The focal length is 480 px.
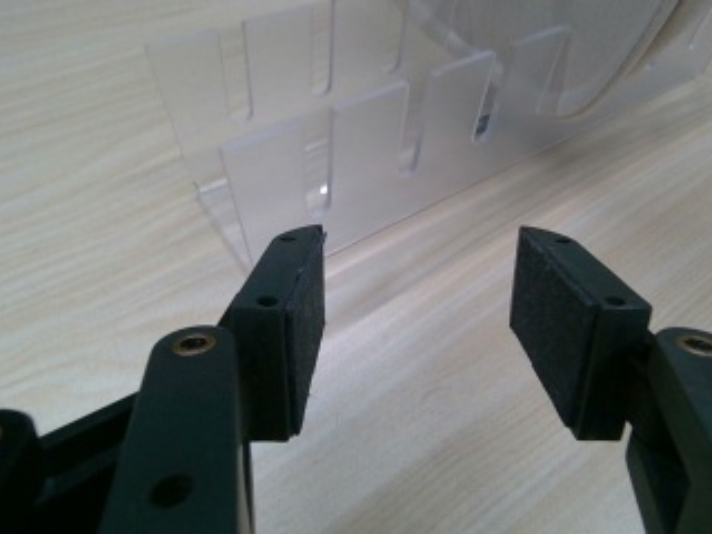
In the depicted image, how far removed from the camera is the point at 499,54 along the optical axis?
177mm

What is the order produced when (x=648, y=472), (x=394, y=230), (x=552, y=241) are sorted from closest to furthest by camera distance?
1. (x=648, y=472)
2. (x=552, y=241)
3. (x=394, y=230)

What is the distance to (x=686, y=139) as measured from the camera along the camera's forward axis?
0.807 feet

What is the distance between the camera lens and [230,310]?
3.16 inches

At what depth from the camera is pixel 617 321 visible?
0.07 meters

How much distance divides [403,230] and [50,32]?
26.7 centimetres

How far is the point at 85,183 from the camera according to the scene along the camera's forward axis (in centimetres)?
22.2

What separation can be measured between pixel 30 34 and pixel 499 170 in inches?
11.63

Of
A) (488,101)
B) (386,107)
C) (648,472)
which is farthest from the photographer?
(488,101)

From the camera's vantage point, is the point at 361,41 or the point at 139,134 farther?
the point at 139,134

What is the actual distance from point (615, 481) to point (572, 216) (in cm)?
11.3

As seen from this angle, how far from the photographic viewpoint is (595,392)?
0.262 feet

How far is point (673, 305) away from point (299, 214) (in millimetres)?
148

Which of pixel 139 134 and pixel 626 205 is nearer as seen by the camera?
pixel 626 205

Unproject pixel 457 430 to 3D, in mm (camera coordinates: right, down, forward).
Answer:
(32, 52, 151)

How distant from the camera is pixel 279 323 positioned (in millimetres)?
79

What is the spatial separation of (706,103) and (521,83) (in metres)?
0.16

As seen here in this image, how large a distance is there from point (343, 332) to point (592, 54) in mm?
134

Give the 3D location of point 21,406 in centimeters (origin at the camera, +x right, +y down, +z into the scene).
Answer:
(-10.5, 4.4, 15.8)

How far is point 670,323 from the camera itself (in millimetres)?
175

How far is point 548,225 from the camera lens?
0.678 ft

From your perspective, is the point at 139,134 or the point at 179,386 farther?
the point at 139,134

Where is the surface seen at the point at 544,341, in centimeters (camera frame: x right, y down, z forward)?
(3.8, 1.5, 9.5)
